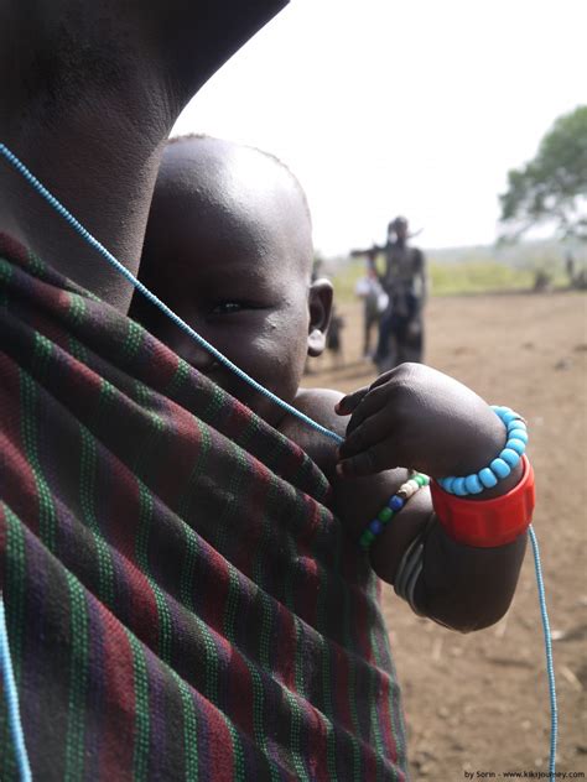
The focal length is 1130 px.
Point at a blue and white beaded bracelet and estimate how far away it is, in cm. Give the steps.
Position in the image: (497, 463)
Endpoints: (460, 496), (524, 421)
Size in the image = √((524 - 460)² + (496 - 421)²) = 99 px
Physical size ≈ 5.0 cm
Distance from the camera = focal length · physical size / size in the image = 1130 · 5.0 / 99 = 57.1 cm
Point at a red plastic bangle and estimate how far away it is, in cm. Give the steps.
Position in the image: (487, 512)
Endpoints: (441, 522), (534, 504)
Size in the image = √((534 - 441)² + (522 - 504)²) = 95 px
Physical size ≈ 4.8 cm
Distance from the camera = focal length · physical size / size in the image = 1130 · 4.8 / 95 = 57.1 cm
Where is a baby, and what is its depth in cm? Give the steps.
Position in the image: (271, 340)
Endpoints: (164, 155), (505, 608)
Size in the image = √((505 - 164)² + (608 - 155)²) = 567 px
Physical size ≈ 30.0 cm
Distance from the camera = focal length · physical size / size in the image = 1130 · 30.0 / 567 = 59.8 cm
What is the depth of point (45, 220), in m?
0.471
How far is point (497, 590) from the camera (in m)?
0.599
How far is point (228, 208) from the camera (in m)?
0.599
